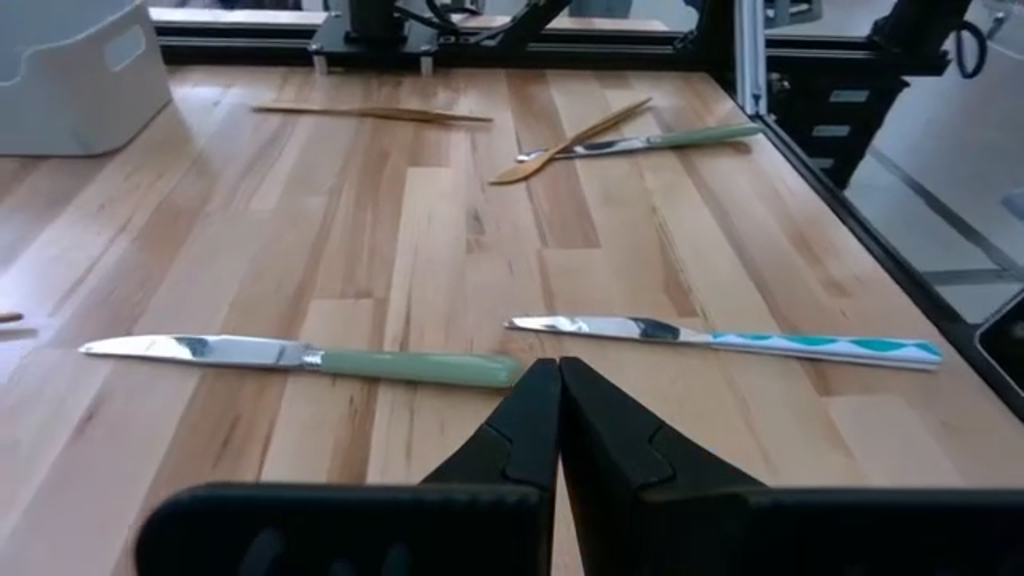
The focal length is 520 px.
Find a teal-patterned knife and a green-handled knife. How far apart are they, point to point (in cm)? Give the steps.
Teal-patterned knife: at (728, 338), depth ≈ 28.0 cm
Green-handled knife: at (304, 360), depth ≈ 25.6 cm
Gap across the image ≈ 22.0 cm
Depth gap = 28.0 - 25.6 = 2.4 cm
Distance = √(gap across the image² + depth gap²) = √(22.0² + 2.4²) = 22.1 cm
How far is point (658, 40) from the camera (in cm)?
58.3
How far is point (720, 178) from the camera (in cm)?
40.7
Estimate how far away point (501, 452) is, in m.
0.065
